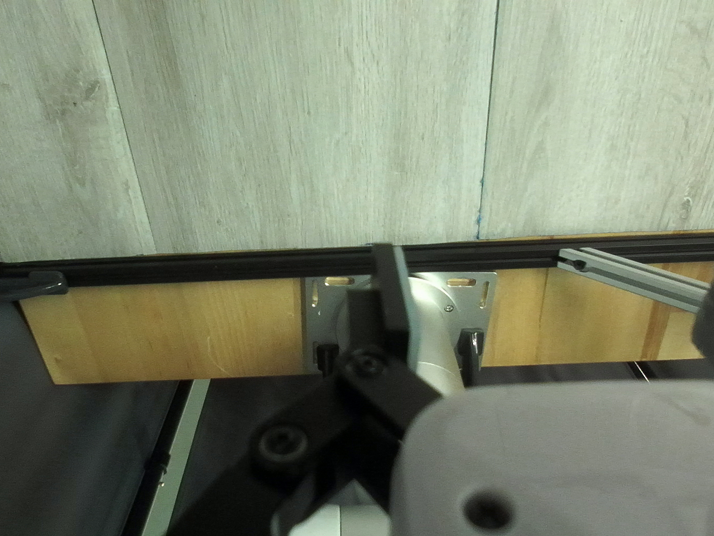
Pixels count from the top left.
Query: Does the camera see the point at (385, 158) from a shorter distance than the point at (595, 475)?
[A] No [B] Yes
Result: [A]
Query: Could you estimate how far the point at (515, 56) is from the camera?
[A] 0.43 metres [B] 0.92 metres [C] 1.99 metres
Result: [A]
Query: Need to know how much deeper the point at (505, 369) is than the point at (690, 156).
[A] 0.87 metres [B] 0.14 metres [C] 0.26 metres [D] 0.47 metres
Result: [B]
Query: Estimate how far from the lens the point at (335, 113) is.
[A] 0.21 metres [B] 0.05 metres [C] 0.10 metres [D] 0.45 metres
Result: [D]
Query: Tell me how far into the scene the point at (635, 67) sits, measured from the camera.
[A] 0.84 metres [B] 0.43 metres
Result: [B]
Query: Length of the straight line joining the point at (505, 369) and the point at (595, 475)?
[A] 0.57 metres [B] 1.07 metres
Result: [A]
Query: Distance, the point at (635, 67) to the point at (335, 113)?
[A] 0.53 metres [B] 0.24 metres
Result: [B]
